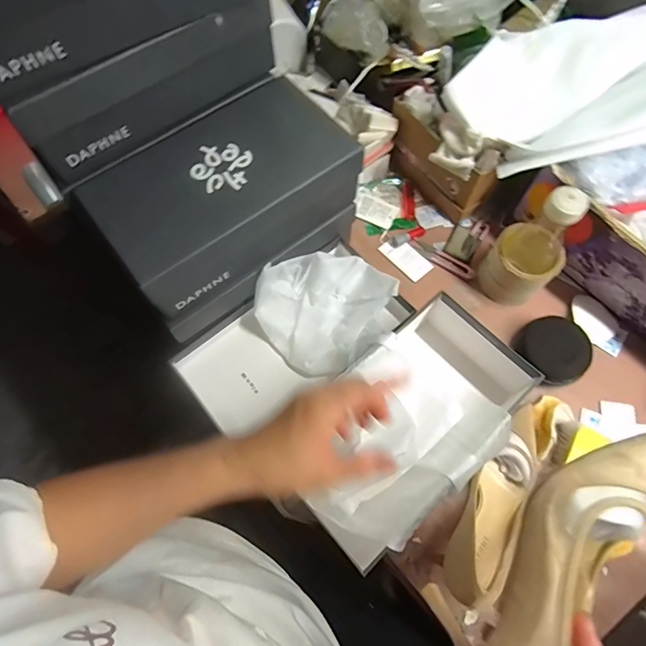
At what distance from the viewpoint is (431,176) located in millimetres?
651

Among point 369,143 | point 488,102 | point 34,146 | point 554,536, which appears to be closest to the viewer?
point 554,536

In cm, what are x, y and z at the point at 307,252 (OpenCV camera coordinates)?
(-2.1, -9.8, 58.2)

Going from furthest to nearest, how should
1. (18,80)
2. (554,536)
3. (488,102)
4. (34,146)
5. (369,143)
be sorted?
(369,143) → (488,102) → (34,146) → (18,80) → (554,536)

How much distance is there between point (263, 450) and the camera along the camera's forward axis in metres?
0.31

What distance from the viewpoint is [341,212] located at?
57.0 cm

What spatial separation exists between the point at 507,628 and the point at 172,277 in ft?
1.33

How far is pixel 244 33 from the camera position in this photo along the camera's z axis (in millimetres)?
472

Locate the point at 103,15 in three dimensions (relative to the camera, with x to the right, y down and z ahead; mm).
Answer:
(-198, -277, 377)

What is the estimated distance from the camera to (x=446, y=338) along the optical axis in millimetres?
596

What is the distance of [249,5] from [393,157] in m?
0.30

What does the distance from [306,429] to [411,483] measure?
20.8 centimetres

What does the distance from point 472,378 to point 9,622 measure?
1.754 feet

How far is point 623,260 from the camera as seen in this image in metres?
0.52

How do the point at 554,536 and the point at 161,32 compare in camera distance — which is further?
the point at 161,32

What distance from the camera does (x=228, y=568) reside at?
0.44 meters

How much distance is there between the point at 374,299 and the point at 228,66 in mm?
333

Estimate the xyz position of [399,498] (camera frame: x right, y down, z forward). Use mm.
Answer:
(83, 190, 452)

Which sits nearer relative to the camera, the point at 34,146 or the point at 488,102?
the point at 34,146

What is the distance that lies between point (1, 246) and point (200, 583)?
1.45 meters

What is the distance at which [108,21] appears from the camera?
0.38 metres

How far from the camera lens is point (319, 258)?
1.850 feet

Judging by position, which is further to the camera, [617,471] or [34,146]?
[34,146]
